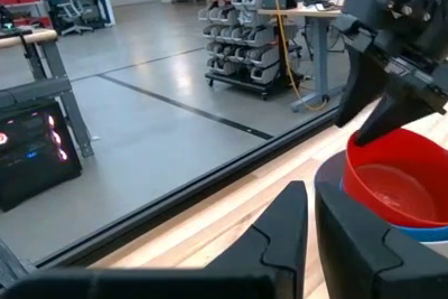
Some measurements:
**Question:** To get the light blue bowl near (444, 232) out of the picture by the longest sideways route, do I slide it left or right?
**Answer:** Left.

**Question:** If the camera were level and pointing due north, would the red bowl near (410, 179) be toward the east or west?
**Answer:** East.

